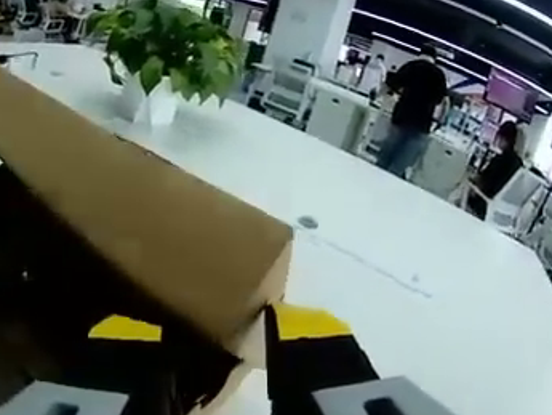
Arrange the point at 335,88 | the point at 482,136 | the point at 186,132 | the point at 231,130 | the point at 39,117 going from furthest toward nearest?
the point at 335,88, the point at 482,136, the point at 231,130, the point at 186,132, the point at 39,117

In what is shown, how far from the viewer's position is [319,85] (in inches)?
124.16

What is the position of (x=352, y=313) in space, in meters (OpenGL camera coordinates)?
(0.101, -0.136, -0.410)

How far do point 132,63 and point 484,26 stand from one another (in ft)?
19.46

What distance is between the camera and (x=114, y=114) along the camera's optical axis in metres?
0.72

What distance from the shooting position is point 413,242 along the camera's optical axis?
657mm

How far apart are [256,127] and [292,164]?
269 millimetres

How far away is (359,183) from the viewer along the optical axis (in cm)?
87.1

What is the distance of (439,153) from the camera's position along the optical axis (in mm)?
2794

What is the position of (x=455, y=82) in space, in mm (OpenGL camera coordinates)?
(3484, 2155, -5413)

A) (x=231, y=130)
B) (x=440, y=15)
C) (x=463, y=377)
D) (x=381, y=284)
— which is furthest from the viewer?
(x=440, y=15)

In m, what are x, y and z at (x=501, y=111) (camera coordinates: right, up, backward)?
(2.280, 0.815, -2.695)

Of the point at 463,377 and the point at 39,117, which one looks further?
the point at 463,377

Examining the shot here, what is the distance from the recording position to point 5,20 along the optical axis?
157.06 inches

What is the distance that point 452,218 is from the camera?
2.897 feet

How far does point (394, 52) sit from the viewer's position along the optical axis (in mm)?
5755

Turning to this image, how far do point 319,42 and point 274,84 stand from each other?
7.810 ft

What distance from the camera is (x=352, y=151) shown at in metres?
3.45

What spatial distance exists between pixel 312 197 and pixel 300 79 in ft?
9.46

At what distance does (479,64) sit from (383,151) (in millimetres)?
4299

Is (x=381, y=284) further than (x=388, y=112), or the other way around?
(x=388, y=112)

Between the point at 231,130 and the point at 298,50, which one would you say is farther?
the point at 298,50

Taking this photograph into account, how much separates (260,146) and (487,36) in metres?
6.02
